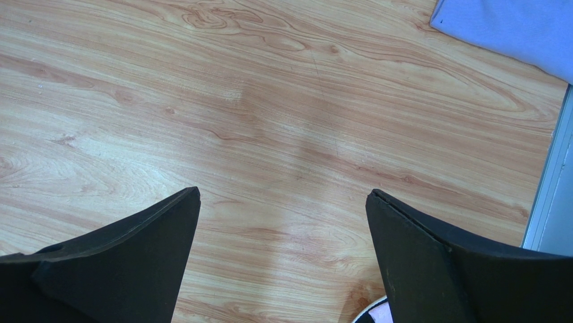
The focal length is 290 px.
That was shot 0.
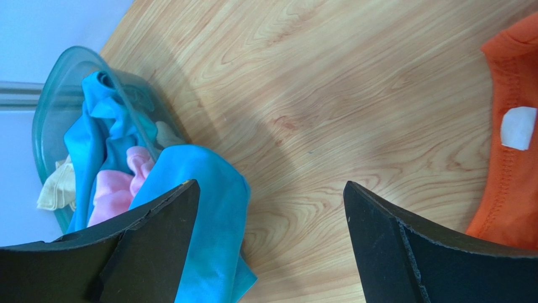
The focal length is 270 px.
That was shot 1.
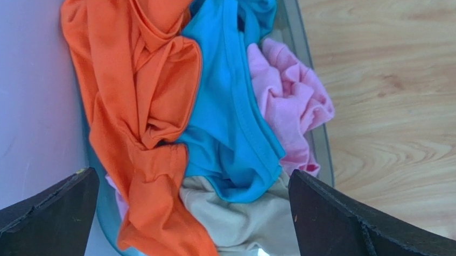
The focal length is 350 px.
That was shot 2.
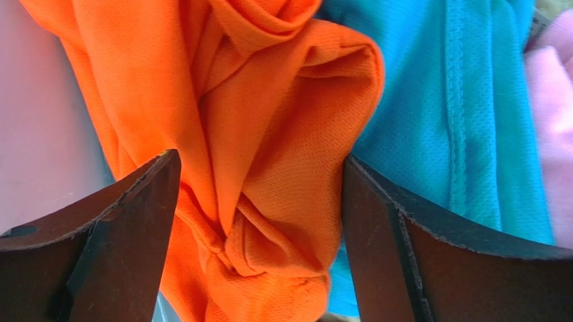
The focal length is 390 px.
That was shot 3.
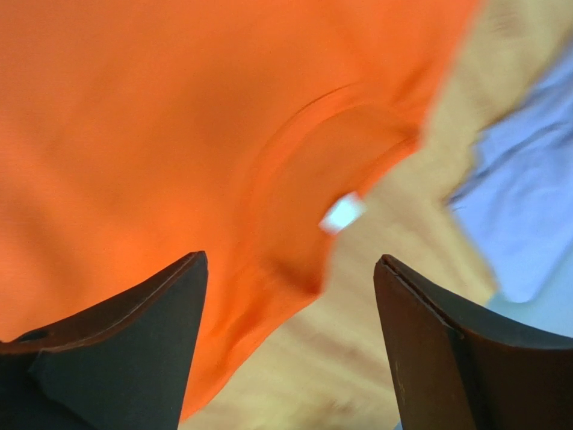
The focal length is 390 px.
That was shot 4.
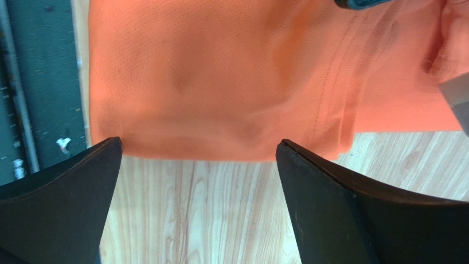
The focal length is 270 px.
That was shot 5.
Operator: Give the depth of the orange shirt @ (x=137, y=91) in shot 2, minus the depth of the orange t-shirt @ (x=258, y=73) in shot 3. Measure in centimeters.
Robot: 21.4 centimetres.
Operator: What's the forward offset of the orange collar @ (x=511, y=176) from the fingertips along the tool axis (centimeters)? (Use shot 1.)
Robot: 2.4 centimetres.
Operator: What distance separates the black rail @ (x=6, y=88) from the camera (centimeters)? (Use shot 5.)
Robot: 14.6 centimetres.
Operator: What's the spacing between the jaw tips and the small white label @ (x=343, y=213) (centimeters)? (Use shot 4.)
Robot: 16.1 centimetres.
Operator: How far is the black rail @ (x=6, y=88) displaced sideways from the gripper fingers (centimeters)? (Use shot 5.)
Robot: Left by 10.4 centimetres.
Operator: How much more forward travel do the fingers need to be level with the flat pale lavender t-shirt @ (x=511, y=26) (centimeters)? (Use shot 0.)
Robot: 21.0 centimetres.
